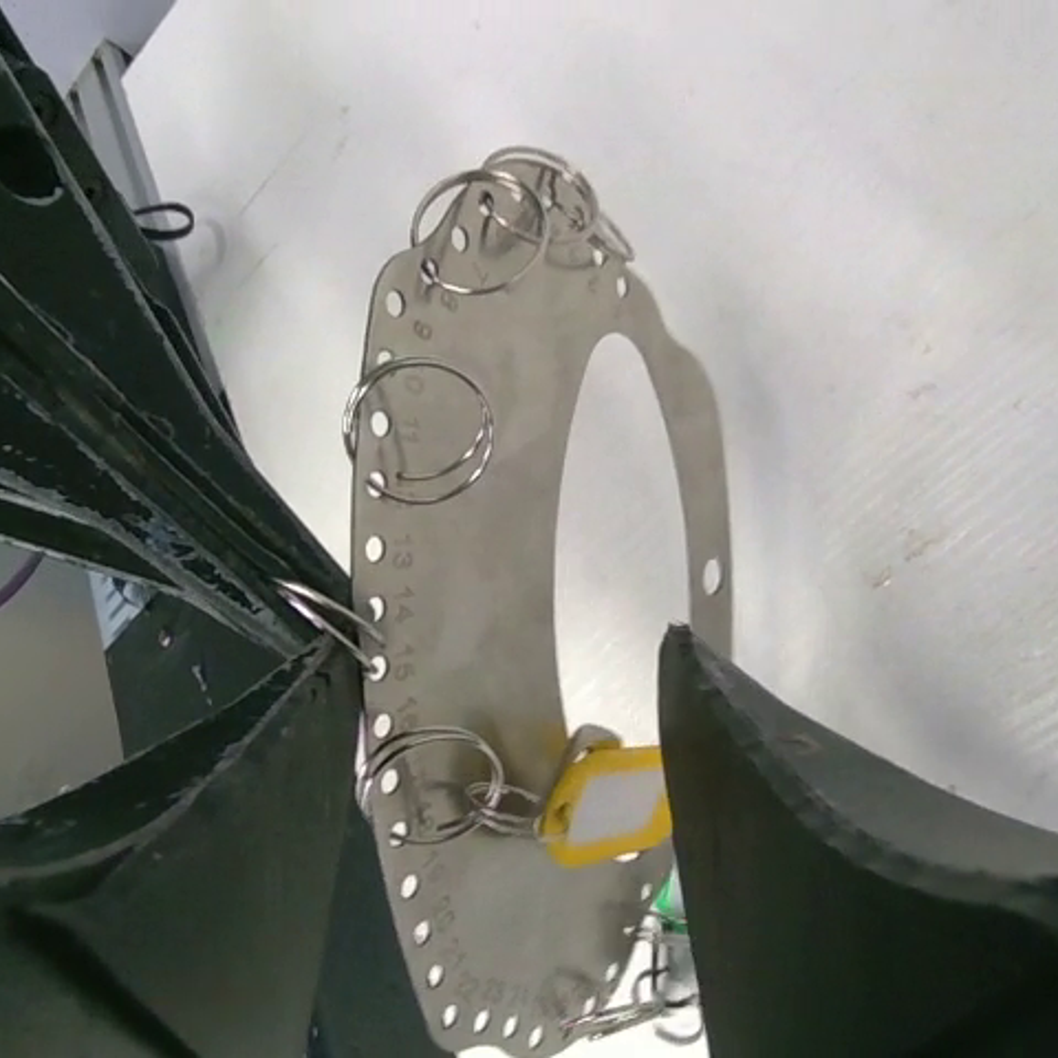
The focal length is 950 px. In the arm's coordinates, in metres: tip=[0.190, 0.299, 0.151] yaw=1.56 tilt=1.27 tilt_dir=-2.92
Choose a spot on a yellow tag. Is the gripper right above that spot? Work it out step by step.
Yellow tag: pixel (605, 810)
Going straight down, the gripper lands at: (813, 729)
Offset right in the image ≈ -0.009 m
Offset up in the image ≈ -0.023 m
Image right, in the arm's axes = (cos(yaw), sin(yaw)) = (cos(1.56), sin(1.56)) = (0.011, 1.000)
Image up, in the arm's axes = (-sin(yaw), cos(yaw)) = (-1.000, 0.011)
Move = offset right * image right + offset up * image up = -0.009 * (0.011, 1.000) + (-0.023) * (-1.000, 0.011) = (0.023, -0.009) m
Goal = tip + move = (0.190, 0.299) + (0.023, -0.009) = (0.213, 0.290) m
Distance to move = sqrt(0.023^2 + (-0.009)^2) = 0.025 m
Lined up (within 0.02 m)? 0.025 >= 0.02, so no
